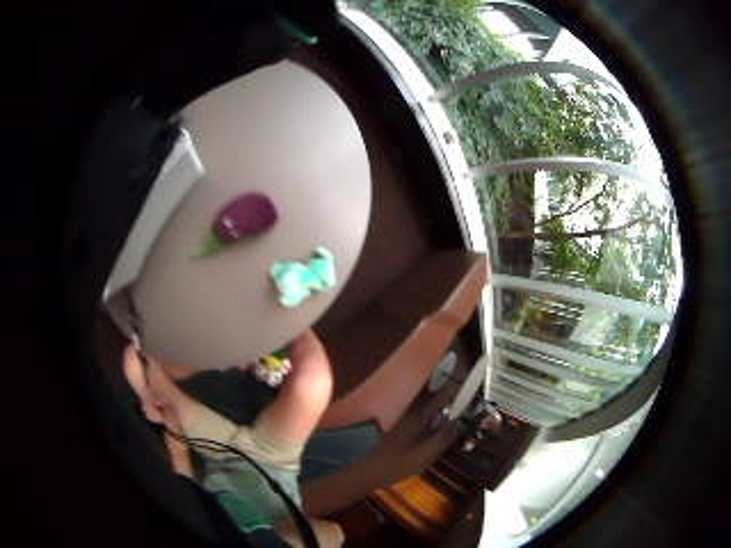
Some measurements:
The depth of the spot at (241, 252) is 339 mm.
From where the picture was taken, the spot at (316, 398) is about 358 mm away.
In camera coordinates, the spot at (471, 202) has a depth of 1269 mm.
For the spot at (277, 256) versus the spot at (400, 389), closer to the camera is the spot at (277, 256).
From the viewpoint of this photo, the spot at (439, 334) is 970 mm away.
